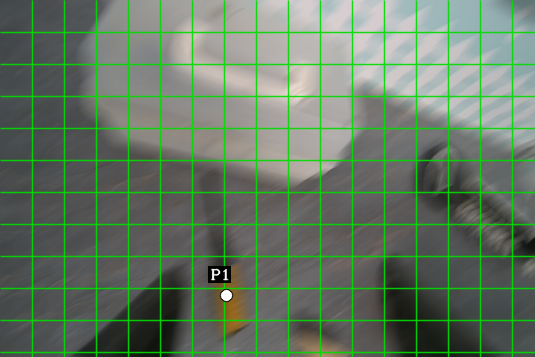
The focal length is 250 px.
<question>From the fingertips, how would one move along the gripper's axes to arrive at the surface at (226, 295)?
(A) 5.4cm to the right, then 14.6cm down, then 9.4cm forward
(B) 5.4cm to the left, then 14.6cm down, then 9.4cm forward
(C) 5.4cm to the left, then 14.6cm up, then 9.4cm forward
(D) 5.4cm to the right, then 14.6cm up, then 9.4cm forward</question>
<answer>(B) 5.4cm to the left, then 14.6cm down, then 9.4cm forward</answer>
